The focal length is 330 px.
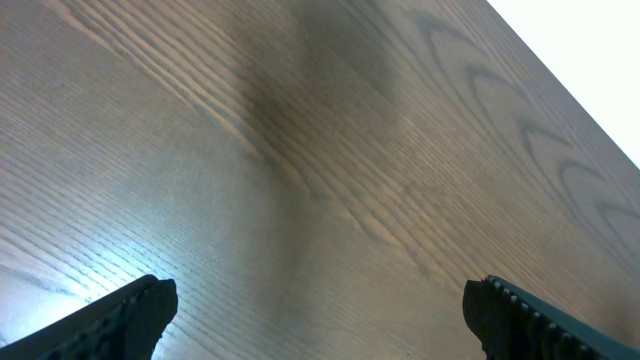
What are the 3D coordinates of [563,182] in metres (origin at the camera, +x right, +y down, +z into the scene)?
(0.354, 0.003, 0.471)

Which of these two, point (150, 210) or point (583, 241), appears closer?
point (150, 210)

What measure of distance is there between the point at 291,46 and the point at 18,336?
349mm

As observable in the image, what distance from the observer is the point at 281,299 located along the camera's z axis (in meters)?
0.33

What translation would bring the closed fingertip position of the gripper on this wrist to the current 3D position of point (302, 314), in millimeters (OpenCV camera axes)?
(-20, 105, 240)

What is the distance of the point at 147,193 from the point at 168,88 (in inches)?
3.88

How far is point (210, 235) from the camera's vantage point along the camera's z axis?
1.011 feet

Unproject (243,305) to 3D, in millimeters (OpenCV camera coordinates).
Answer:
(-77, 122, 316)

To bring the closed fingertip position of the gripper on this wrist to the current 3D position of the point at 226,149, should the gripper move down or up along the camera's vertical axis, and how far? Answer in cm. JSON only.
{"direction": "up", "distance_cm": 6.4}

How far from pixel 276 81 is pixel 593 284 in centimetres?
54.8

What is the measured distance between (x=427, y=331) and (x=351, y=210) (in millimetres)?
177

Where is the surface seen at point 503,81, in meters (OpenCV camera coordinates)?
(0.246, -0.135, 0.438)

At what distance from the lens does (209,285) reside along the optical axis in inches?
12.08

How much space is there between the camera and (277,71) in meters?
0.33

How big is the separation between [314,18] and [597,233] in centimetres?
52.2

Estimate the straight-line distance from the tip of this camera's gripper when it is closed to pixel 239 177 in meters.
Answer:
0.24

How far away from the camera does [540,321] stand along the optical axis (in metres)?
0.07

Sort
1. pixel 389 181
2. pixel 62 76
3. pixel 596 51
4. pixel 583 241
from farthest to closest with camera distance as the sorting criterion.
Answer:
pixel 583 241
pixel 596 51
pixel 389 181
pixel 62 76

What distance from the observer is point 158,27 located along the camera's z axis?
0.30 metres

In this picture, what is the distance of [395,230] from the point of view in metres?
0.38

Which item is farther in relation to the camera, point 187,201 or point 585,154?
point 585,154

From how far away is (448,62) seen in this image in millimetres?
408

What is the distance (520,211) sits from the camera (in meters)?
0.44

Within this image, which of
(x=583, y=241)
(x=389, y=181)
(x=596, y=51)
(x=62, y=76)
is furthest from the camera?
(x=583, y=241)

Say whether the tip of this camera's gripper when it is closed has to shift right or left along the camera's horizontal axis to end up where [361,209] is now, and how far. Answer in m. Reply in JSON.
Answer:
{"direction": "right", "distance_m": 0.044}

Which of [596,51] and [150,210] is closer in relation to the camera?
[150,210]

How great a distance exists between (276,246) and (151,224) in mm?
117
